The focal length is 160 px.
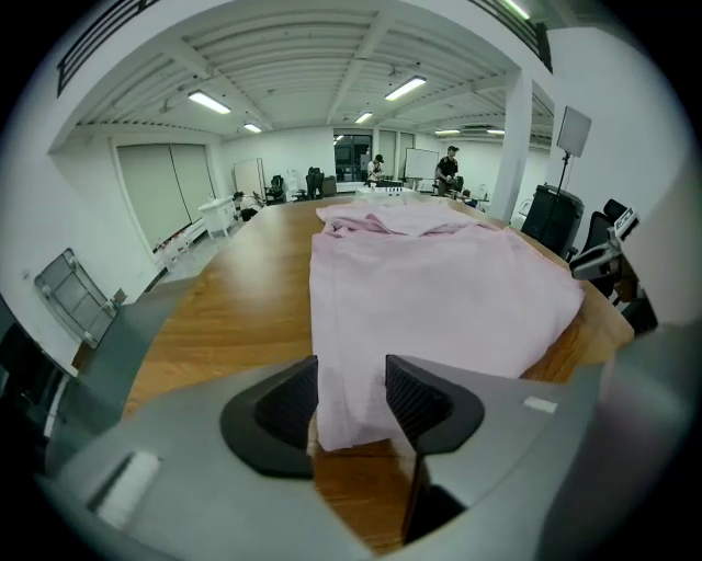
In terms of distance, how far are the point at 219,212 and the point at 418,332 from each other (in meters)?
4.381

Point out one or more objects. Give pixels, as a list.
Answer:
- white square column (510, 144)

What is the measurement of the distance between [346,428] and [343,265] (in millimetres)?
202

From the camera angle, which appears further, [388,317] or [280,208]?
[280,208]

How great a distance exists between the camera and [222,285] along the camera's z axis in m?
0.244

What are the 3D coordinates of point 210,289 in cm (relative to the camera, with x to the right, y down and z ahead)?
(-23.6, 2.2, 23.5)

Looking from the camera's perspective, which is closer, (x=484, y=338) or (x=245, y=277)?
(x=484, y=338)

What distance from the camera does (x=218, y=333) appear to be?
16.7cm

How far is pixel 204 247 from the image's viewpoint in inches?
113.16

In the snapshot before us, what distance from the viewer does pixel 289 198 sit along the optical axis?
5.414 metres

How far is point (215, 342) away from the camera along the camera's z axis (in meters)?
0.158

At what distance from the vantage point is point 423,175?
448.7 centimetres

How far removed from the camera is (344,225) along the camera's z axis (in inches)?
15.03

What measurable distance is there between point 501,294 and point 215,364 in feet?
1.253

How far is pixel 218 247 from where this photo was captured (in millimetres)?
2832

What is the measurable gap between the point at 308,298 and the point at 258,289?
86 millimetres

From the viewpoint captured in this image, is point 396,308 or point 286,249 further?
point 286,249

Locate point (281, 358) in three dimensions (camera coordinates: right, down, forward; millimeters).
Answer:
(-67, 82, 149)
